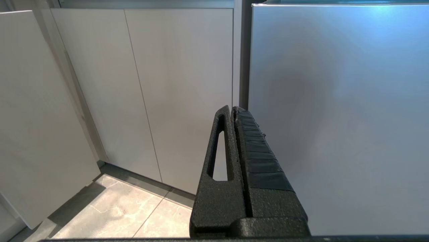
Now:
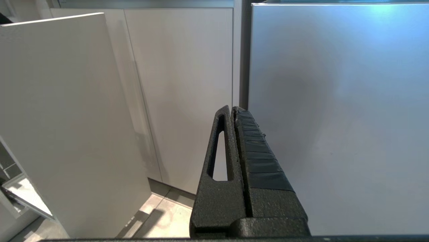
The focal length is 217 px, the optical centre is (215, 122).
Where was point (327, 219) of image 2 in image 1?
[327, 219]
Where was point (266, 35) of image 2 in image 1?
[266, 35]
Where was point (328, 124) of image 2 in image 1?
[328, 124]
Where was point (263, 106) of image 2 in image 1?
[263, 106]
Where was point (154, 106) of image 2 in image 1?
[154, 106]
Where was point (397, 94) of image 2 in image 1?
[397, 95]
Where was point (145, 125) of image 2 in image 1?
[145, 125]
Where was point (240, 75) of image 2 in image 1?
[240, 75]
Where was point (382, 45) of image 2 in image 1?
[382, 46]
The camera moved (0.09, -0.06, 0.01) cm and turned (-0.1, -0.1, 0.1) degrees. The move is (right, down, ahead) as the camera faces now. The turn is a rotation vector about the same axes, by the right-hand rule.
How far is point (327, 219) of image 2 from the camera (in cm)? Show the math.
Match in image 1: (327, 219)
Lens distortion: small
Corrected for the turn = (327, 219) rotated by (0.1, 0.1, -0.1) degrees = (328, 218)
Shift in x = 328 - 327 = 1 px, too small to triangulate
Estimated depth ≈ 52.2 cm
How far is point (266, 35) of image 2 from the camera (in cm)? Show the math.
Match in image 1: (266, 35)
Lens distortion: small
Corrected for the turn = (266, 35) rotated by (0.1, 0.1, -0.1) degrees = (266, 34)
Shift in y = 34 - 35 = -1 px, too small to triangulate
Estimated depth ≈ 38.5 cm
